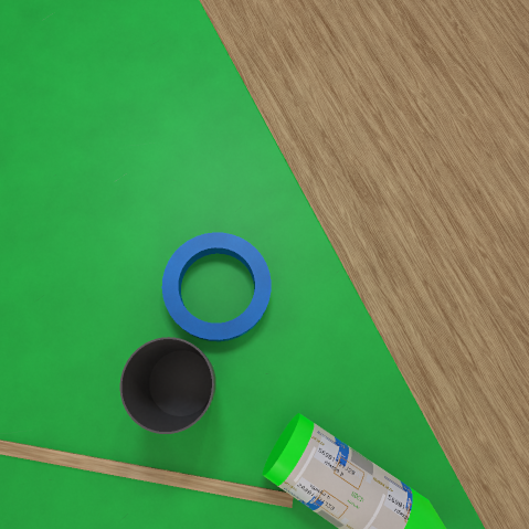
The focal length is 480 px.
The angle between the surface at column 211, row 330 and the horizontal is 0°.
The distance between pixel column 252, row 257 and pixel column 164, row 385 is 15.4 cm.
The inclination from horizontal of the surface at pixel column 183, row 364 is 0°.
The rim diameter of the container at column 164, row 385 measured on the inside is 7.1 cm.
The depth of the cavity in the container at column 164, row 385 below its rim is 9.9 cm.
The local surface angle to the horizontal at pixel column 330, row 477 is 3°.
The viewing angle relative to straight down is 14°.
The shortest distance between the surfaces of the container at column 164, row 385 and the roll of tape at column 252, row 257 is 1.2 cm.
